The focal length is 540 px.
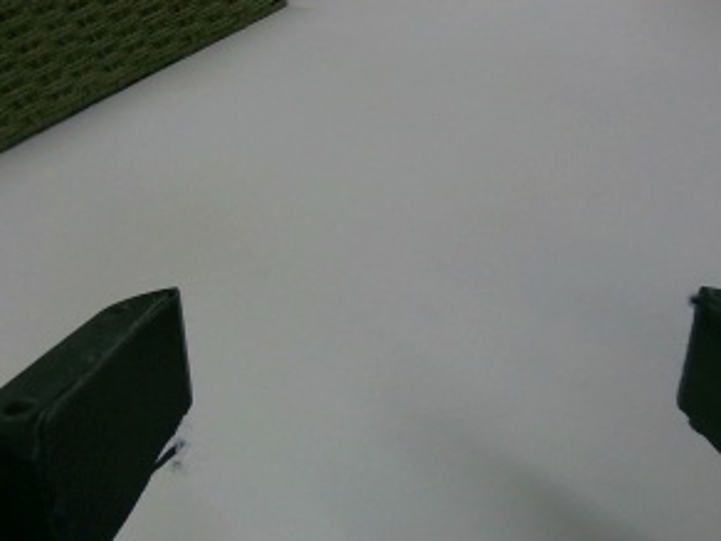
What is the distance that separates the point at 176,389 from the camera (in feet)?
0.294

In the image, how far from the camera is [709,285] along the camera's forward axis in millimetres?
171

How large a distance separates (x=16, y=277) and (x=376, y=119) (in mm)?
210

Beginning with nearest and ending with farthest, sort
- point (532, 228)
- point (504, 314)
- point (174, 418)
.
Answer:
point (174, 418) < point (504, 314) < point (532, 228)

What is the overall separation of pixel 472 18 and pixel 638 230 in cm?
26.1

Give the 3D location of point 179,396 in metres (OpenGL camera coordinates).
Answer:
(-0.030, -0.021, -0.090)

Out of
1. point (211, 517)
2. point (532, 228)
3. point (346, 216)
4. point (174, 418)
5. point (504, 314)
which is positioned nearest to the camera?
point (174, 418)

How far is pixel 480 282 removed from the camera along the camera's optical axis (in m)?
0.198

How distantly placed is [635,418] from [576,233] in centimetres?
8.1

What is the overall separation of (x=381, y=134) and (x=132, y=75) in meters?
0.279

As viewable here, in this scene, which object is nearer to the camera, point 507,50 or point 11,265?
point 11,265

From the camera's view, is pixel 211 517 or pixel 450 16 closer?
pixel 211 517

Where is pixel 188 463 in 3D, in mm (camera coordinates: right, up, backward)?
(-54, -61, -173)

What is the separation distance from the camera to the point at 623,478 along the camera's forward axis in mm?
135

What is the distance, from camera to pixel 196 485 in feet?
0.546

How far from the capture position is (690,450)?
0.443ft

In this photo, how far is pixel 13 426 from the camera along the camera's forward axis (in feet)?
0.191

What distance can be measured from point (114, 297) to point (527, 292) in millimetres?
180

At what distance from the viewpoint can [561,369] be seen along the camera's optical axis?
6.40 inches

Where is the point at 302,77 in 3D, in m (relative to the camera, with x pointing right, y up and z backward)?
(-0.041, 0.138, -0.386)

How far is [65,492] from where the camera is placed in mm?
63

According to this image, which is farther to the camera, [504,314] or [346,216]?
[346,216]
